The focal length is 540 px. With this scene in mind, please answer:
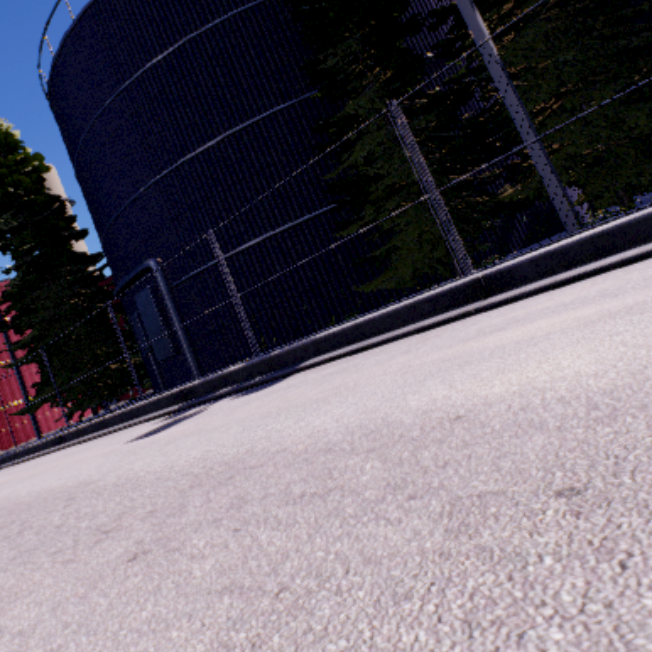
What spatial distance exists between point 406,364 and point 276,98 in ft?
41.4

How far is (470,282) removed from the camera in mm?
4988

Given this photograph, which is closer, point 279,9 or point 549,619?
point 549,619

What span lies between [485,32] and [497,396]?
25.7 feet

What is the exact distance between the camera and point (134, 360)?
24.5 meters

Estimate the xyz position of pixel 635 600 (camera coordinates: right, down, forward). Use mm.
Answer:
(373, 327, 745)

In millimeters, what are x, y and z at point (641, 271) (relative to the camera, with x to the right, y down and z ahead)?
(1864, -357, 3383)

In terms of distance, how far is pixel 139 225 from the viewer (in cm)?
1641

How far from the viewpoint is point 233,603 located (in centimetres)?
116

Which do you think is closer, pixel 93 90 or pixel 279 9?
pixel 279 9

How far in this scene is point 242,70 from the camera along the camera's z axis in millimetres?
14170

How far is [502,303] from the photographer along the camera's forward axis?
14.6 ft

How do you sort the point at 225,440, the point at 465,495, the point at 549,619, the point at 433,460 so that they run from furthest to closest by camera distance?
the point at 225,440
the point at 433,460
the point at 465,495
the point at 549,619

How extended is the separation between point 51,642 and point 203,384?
21.7 feet

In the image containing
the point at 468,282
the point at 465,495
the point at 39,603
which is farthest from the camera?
the point at 468,282

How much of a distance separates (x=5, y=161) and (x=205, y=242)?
528 inches

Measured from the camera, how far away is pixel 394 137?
10626 mm

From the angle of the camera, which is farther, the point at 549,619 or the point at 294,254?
the point at 294,254

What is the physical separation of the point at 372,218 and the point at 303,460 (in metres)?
10.1

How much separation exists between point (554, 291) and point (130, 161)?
1499 cm

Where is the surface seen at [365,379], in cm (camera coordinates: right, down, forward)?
(23, 31, 352)

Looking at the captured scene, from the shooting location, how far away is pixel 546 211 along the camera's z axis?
15828mm

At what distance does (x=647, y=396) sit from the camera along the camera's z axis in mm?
1385
